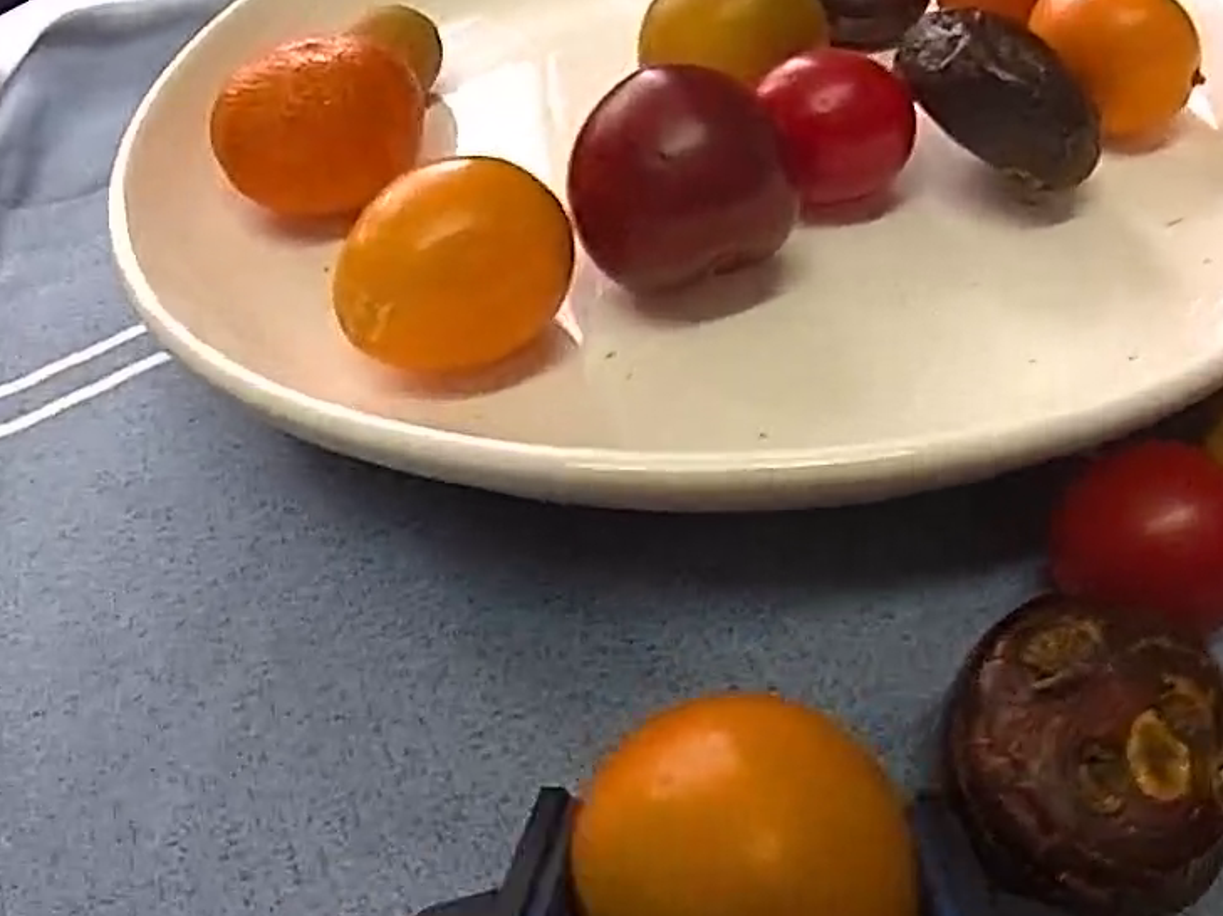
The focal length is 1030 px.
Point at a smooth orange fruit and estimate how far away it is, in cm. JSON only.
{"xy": [739, 853], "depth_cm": 9.5}
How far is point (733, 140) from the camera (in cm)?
15.2
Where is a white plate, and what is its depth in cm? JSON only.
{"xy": [953, 338], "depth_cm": 17.0}
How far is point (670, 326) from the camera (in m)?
0.172
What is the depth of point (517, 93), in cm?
22.2
